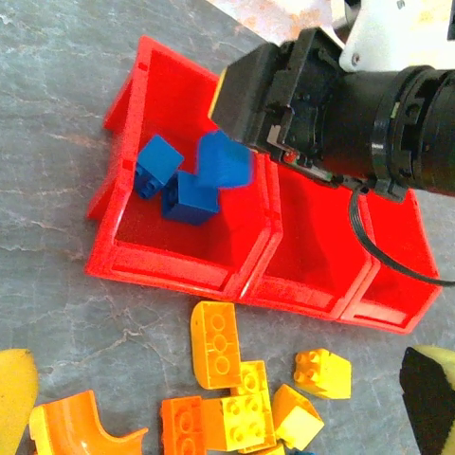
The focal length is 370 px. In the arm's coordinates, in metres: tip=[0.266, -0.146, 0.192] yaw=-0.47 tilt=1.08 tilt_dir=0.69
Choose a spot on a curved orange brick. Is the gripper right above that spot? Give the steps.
Curved orange brick: pixel (65, 426)
Going straight down, the gripper lands at: (52, 400)
Offset right in the picture ~ 0.010 m
Offset up in the picture ~ -0.013 m
Picture right, in the arm's axes = (cos(yaw), sin(yaw)) = (cos(-0.47), sin(-0.47)) = (0.892, -0.453)
Picture up, in the arm's axes = (-sin(yaw), cos(yaw)) = (0.453, 0.892)
Move = offset right * picture right + offset up * picture up = 0.010 * (0.892, -0.453) + (-0.013) * (0.453, 0.892) = (0.003, -0.016) m
Target = tip + move = (0.266, -0.146) + (0.003, -0.016) = (0.269, -0.162) m
Distance to move = sqrt(0.003**2 + (-0.016)**2) = 0.016 m
Lined up (within 0.02 m)? 0.016 < 0.02, so yes
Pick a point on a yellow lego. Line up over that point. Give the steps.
Yellow lego: pixel (322, 374)
Going straight down, the gripper lands at: (52, 400)
Offset right in the picture ~ 0.215 m
Offset up in the picture ~ 0.025 m
Picture right, in the arm's axes = (cos(yaw), sin(yaw)) = (cos(-0.47), sin(-0.47)) = (0.892, -0.453)
Picture up, in the arm's axes = (-sin(yaw), cos(yaw)) = (0.453, 0.892)
Move = offset right * picture right + offset up * picture up = 0.215 * (0.892, -0.453) + 0.025 * (0.453, 0.892) = (0.203, -0.075) m
Target = tip + move = (0.266, -0.146) + (0.203, -0.075) = (0.469, -0.221) m
Distance to move = sqrt(0.203**2 + (-0.075)**2) = 0.216 m
Lined up to begin with (within 0.02 m)? 0.216 >= 0.02, so no
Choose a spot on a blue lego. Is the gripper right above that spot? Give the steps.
Blue lego: pixel (157, 161)
Going straight down, the gripper lands at: (52, 400)
Offset right in the picture ~ 0.044 m
Offset up in the picture ~ 0.177 m
Picture right, in the arm's axes = (cos(yaw), sin(yaw)) = (cos(-0.47), sin(-0.47)) = (0.892, -0.453)
Picture up, in the arm's axes = (-sin(yaw), cos(yaw)) = (0.453, 0.892)
Move = offset right * picture right + offset up * picture up = 0.044 * (0.892, -0.453) + 0.177 * (0.453, 0.892) = (0.119, 0.138) m
Target = tip + move = (0.266, -0.146) + (0.119, 0.138) = (0.385, -0.008) m
Distance to move = sqrt(0.119**2 + 0.138**2) = 0.182 m
Lined up (within 0.02 m)? 0.182 >= 0.02, so no
